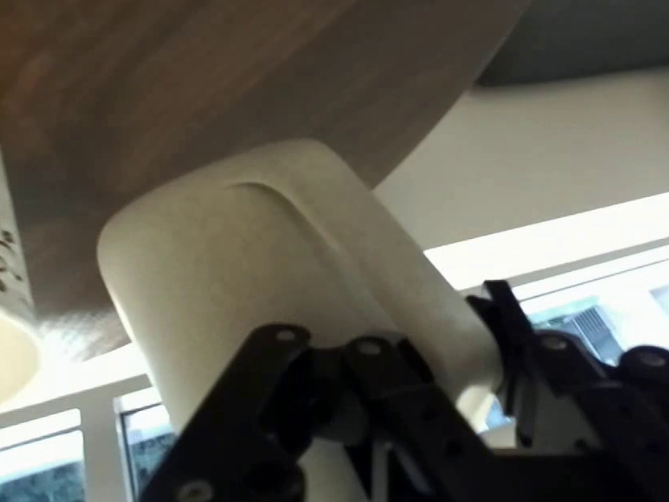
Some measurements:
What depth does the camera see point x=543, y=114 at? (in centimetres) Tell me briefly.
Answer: Roughly 106.6 centimetres from the viewpoint.
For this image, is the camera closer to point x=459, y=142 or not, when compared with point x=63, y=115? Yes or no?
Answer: no
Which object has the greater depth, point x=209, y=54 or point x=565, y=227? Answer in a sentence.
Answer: Point x=565, y=227 is further.
